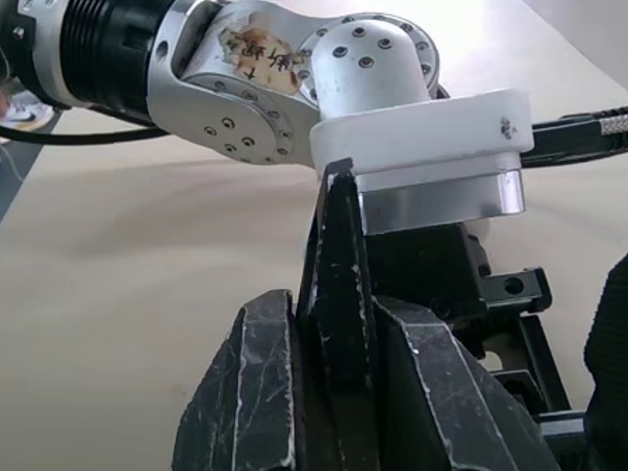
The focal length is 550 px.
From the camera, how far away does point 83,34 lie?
226mm

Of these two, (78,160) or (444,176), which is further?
(78,160)

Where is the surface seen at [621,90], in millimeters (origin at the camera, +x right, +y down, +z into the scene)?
(196, -92, 360)

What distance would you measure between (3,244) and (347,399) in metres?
0.261

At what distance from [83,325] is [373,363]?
7.44 inches

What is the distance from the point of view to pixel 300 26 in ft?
0.715

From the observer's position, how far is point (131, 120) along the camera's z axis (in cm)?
26.1

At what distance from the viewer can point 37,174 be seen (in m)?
0.333

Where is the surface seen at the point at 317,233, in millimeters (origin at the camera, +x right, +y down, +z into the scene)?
(1, 0, 83)

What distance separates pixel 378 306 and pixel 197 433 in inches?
1.43

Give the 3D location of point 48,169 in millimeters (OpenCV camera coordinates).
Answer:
(-163, -40, 336)

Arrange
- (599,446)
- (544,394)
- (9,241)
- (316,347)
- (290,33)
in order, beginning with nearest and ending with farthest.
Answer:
1. (316,347)
2. (599,446)
3. (544,394)
4. (290,33)
5. (9,241)

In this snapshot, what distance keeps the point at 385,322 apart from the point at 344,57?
0.439 ft

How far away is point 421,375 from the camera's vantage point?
6.8cm

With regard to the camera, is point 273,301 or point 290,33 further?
point 290,33

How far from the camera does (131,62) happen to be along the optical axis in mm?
228

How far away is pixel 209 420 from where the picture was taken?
0.207 feet

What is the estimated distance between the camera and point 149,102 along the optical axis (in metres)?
0.234

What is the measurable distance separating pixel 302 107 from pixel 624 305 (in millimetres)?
151

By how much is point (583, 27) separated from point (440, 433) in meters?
0.472

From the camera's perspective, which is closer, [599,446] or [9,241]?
[599,446]

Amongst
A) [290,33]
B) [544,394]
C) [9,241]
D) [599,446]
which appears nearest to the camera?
[599,446]

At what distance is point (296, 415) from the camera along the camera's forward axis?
0.062 metres
